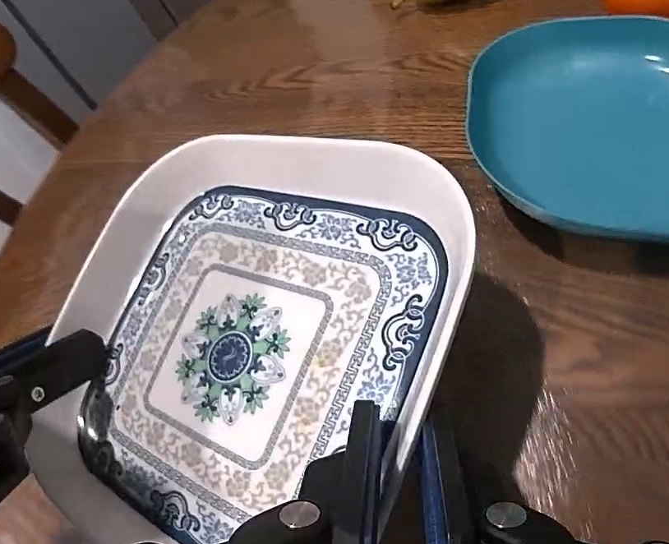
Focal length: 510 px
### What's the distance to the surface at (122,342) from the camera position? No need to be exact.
184 mm

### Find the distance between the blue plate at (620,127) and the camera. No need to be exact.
193 mm

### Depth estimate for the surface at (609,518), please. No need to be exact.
127 mm

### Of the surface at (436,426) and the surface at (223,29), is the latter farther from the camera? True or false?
true

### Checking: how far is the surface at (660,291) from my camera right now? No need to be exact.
156 mm

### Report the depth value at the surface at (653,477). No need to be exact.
127 mm

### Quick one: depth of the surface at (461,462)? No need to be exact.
96 mm

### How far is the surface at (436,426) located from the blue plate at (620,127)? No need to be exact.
166 mm

